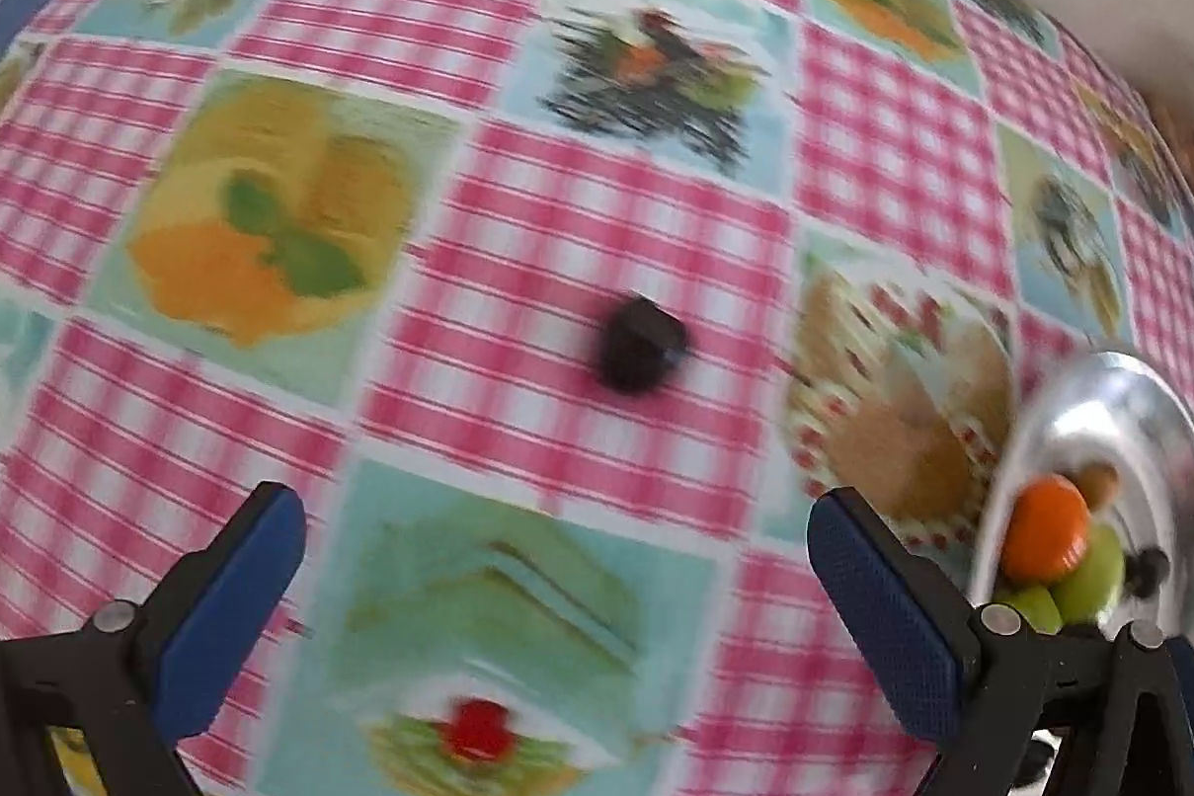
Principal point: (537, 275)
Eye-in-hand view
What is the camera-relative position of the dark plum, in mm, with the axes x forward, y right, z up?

(170, 25, -11)

